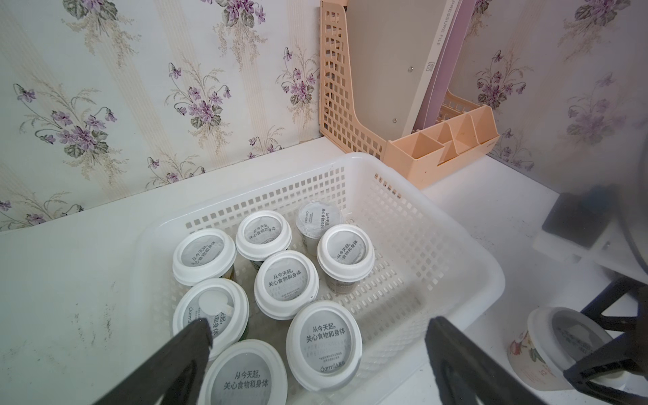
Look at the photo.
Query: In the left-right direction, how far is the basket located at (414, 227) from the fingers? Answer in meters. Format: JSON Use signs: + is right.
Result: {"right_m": 0.137}
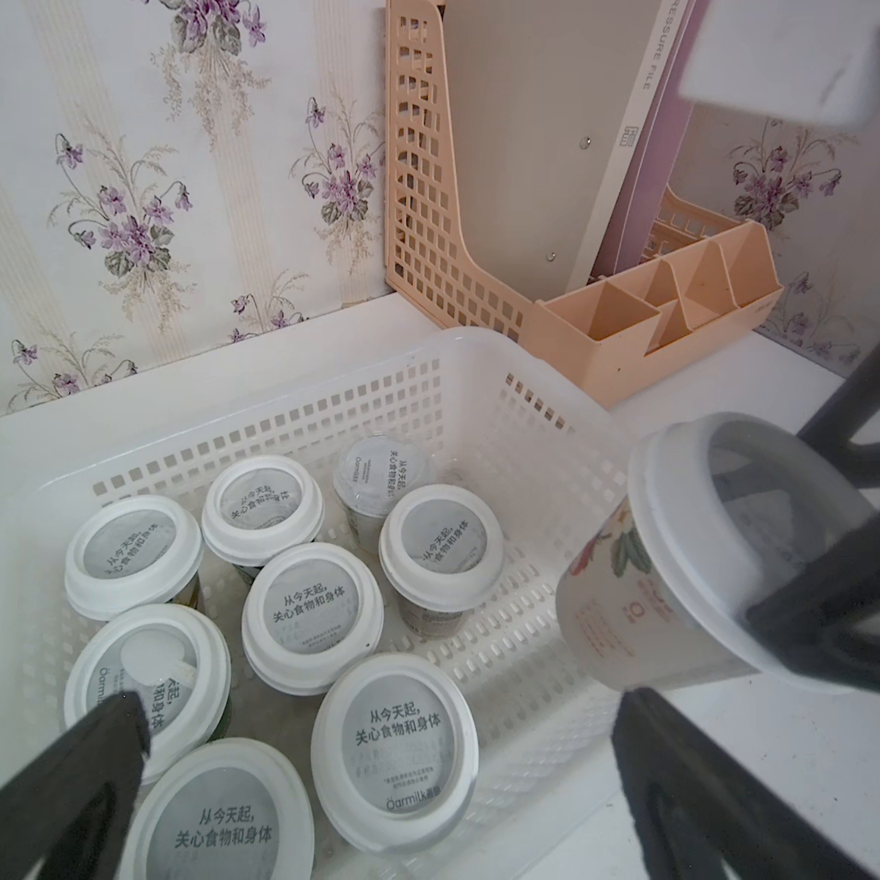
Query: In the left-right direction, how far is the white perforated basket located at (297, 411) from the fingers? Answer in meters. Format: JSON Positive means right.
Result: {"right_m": -0.059}
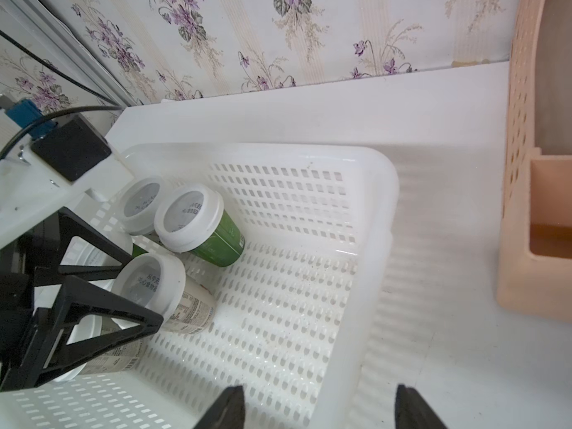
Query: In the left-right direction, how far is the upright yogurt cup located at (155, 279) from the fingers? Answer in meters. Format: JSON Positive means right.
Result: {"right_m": -0.149}
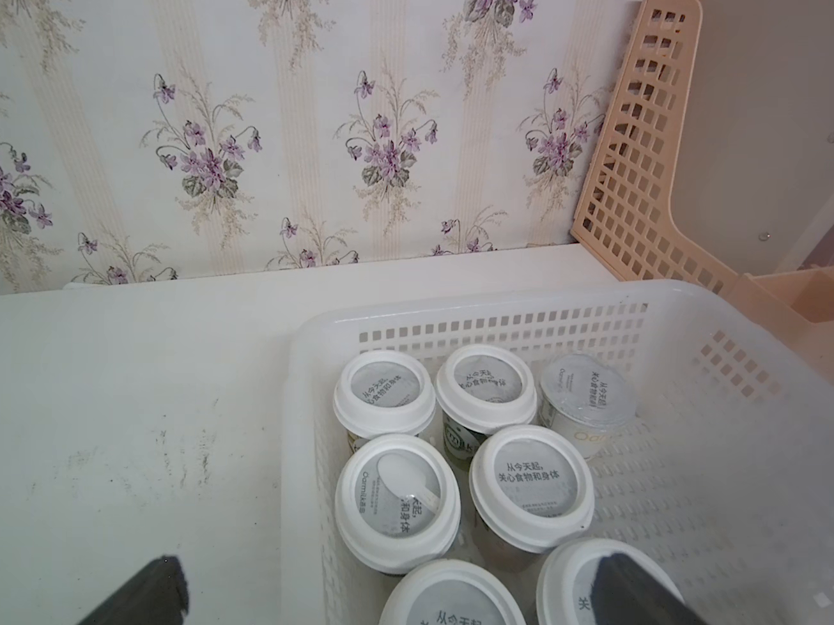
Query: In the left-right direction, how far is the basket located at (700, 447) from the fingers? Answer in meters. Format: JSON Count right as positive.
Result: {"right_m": 0.253}
